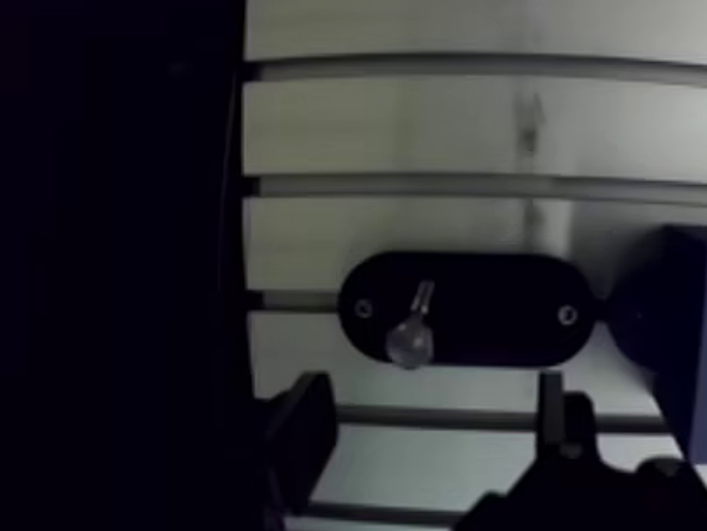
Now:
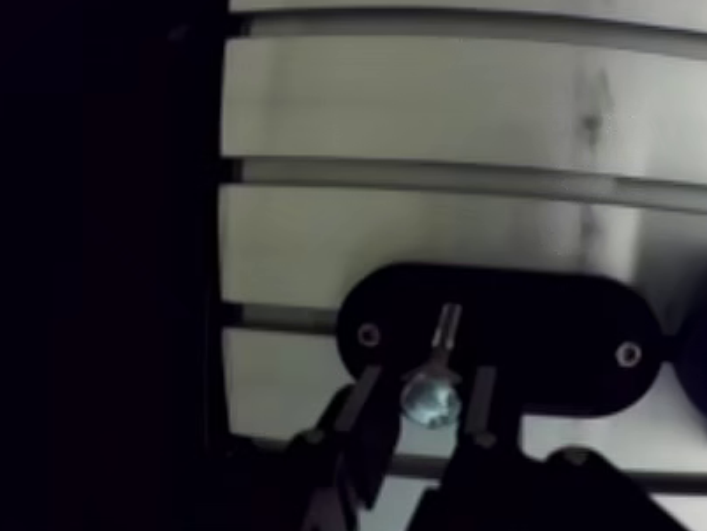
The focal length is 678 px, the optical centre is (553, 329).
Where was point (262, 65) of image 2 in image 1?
[273, 103]
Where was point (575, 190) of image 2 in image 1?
[521, 189]
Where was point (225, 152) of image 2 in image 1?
[246, 171]
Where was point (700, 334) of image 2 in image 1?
[625, 297]
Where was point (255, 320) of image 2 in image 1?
[274, 304]
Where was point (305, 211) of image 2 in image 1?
[311, 216]
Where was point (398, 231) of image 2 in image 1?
[384, 227]
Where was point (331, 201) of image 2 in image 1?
[331, 207]
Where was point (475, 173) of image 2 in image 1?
[442, 179]
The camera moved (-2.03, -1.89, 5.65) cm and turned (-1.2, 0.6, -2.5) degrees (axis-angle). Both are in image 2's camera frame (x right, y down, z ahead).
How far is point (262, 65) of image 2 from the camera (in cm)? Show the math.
In image 1: (273, 103)
Lens distortion: too large to triangulate
Estimated depth ≈ 19.4 cm
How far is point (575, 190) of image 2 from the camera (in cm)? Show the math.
In image 1: (521, 189)
Lens distortion: small
Without the rotation = (521, 189) rotated by (1.2, -0.6, 2.5) degrees = (520, 173)
Parallax in x = 520 − 575 = -55 px
Pixels from centre = 520 − 553 = -33 px
Depth = (focal length × move right − pixels from centre × move ahead) ÷ parallax = (678 × (-2.03) − (-33) × 5.65) ÷ (-55) = (-1376.34 − (-186.45)) ÷ (-55) = -1189.89 ÷ (-55) = 21.6 cm
